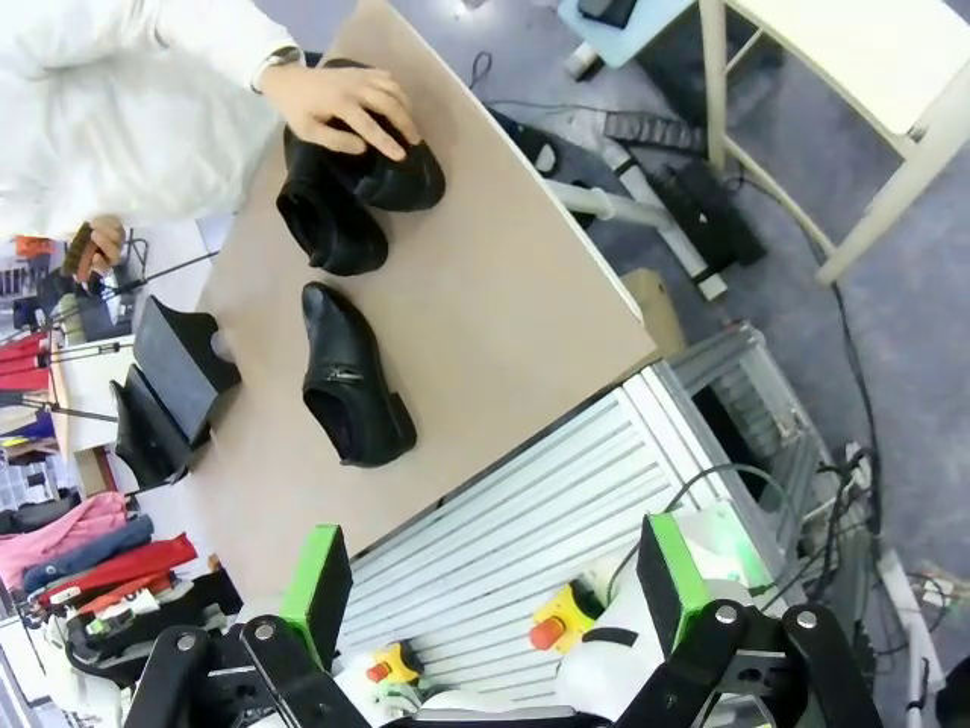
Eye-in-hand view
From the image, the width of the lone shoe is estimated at 11 cm.
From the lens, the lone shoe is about 66 cm away.
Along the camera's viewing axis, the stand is 95 cm out.
